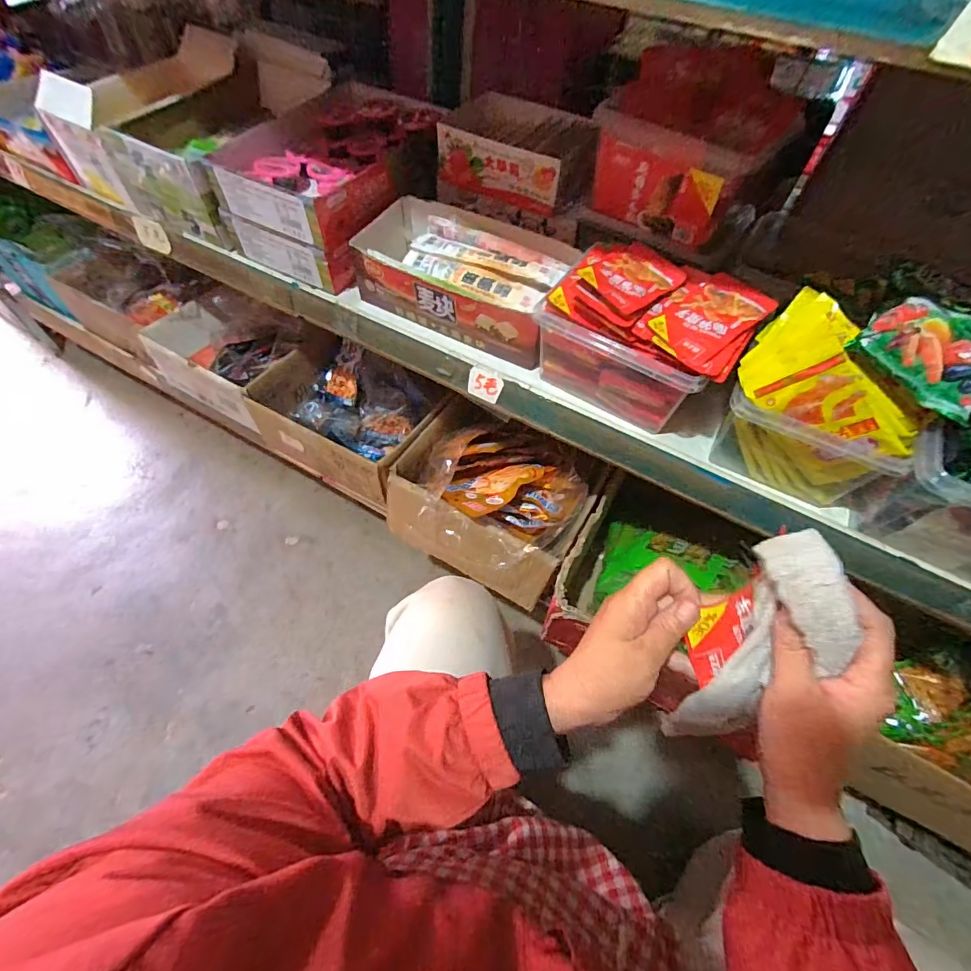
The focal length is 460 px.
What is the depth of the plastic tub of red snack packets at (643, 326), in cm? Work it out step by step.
Edges: (549, 291), (727, 379)
True size ≈ 21.7 cm
Size in pixels = sqrt((727 - 549)^2 + (379 - 291)^2) = 199 px
Distance from the camera = focal length * true size / size in pixels = 460 * 21.7 / 199 = 50.2 cm
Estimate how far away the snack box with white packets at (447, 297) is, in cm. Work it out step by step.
Edges: (350, 240), (541, 309)
True size ≈ 25.4 cm
Size in pixels = sqrt((541 - 350)^2 + (309 - 240)^2) = 203 px
Distance from the camera = focal length * true size / size in pixels = 460 * 25.4 / 203 = 57.6 cm
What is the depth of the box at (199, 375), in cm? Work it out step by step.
Edges: (139, 334), (260, 433)
True size ≈ 28.6 cm
Size in pixels = sqrt((260 - 139)^2 + (433 - 334)^2) = 156 px
Distance from the camera = focal length * true size / size in pixels = 460 * 28.6 / 156 = 84.3 cm
